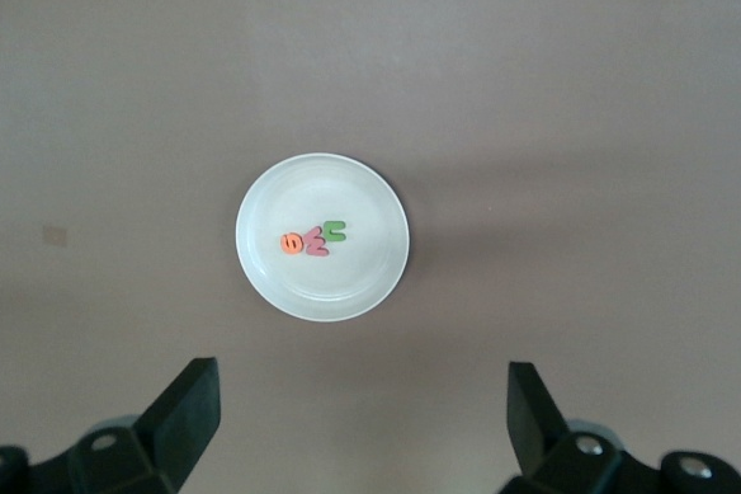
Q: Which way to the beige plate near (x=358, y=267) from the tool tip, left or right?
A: Left.
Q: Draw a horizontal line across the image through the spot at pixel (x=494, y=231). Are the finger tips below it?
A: Yes.
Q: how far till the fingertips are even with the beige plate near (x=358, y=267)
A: 16.3 in.
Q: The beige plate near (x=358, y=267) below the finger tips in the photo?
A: No.
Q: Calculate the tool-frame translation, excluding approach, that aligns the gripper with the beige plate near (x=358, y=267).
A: Left 1.4 in, down 3.0 in.
